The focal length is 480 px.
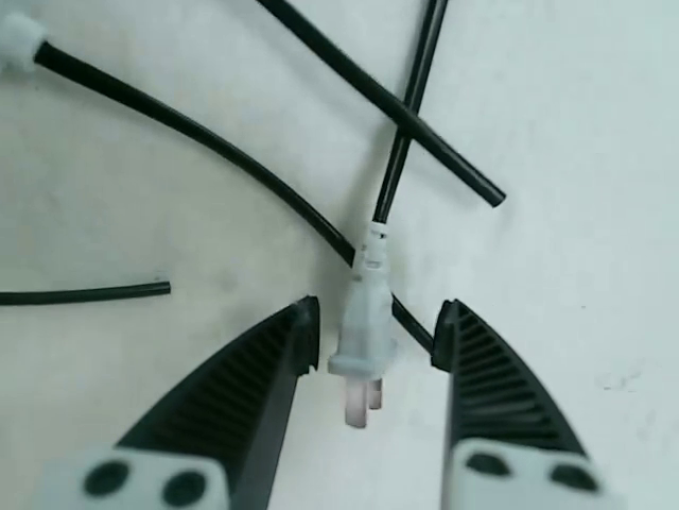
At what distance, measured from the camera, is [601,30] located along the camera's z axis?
0.494 feet

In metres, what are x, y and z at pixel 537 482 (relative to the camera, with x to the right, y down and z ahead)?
(0.029, 0.035, 0.073)

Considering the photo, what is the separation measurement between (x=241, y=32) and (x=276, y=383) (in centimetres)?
9.5

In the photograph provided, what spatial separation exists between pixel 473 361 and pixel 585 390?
90 mm

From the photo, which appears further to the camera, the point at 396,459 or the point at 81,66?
the point at 396,459

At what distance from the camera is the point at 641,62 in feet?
0.508

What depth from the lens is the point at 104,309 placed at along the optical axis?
0.139 m

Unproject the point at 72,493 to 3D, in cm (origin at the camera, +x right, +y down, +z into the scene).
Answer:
(-4.1, 3.5, 7.0)

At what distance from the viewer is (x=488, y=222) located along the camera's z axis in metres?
0.155

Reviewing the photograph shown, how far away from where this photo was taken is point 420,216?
0.150 metres

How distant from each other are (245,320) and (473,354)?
0.071 m

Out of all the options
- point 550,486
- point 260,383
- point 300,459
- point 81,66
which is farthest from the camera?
point 300,459

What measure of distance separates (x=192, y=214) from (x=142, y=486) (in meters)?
0.083

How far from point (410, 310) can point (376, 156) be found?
0.050 meters

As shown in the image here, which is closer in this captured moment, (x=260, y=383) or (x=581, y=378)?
(x=260, y=383)

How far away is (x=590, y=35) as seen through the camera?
0.150m

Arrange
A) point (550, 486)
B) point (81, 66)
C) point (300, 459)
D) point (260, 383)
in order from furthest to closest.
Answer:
1. point (300, 459)
2. point (81, 66)
3. point (260, 383)
4. point (550, 486)

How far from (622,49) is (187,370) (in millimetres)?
169

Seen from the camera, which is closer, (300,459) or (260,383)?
(260,383)

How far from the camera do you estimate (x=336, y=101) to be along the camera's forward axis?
0.459ft

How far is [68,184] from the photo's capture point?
0.132 metres

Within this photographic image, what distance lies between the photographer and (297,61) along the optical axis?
5.37 inches

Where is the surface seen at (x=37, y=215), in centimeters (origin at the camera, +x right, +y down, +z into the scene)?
(-8.5, -1.1, 13.2)
